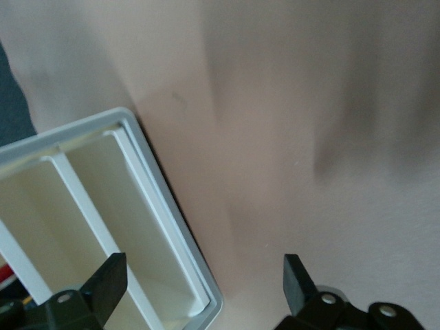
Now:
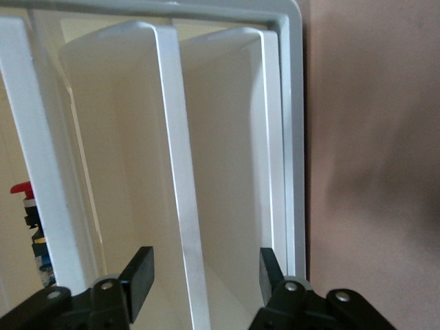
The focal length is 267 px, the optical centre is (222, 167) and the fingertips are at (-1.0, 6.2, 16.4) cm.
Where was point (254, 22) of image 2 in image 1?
[107, 127]
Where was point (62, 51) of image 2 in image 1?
out of view
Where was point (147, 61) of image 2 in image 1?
[50, 172]
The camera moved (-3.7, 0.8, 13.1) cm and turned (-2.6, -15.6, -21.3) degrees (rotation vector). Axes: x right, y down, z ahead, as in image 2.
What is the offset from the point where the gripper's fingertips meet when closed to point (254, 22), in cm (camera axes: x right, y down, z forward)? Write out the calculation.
Match in image 1: (107, 127)
Lens distortion: small
Without the rotation = (107, 127) rotated by (2.6, 15.6, 21.3) degrees = (206, 94)
Shift in y = 94 - 22 = 72 px
Pixels from centre = 94 - 167 = -73 px
Depth = (focal length * move down - pixels from centre * move ahead) / shift = (267 * 0.8 - (-73) * 13.1) / 72 = (213.6 - (-956.3)) / 72 = 1169.9 / 72 = 16.2 cm
Right of the camera = (x - centre x) * depth / focal length = (254 - 222) * 16.2 / 267 = 1.9 cm
Down from the camera = (y - centre y) * depth / focal length = (22 - 167) * 16.2 / 267 = -8.8 cm
From the fingertips = (right, down, depth) - fingertips = (1.9, -8.8, 16.2) - (-1.0, 6.2, 16.4) = (2.9, -15.0, -0.2) cm
Is that point where the fingertips would close? no
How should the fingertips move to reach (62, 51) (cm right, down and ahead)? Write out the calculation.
Match in image 1: out of view, so can't triangulate
Depth ≈ 15.7 cm
Right of the camera = (x - centre x) * depth / focal length = (62 - 222) * 15.7 / 267 = -9.4 cm
Down from the camera = (y - centre y) * depth / focal length = (51 - 167) * 15.7 / 267 = -6.8 cm
From the fingertips = (right, down, depth) - fingertips = (-9.4, -6.8, 15.7) - (-1.0, 6.2, 16.4) = (-8.4, -13.0, -0.7) cm
Is that point where the fingertips would close? no
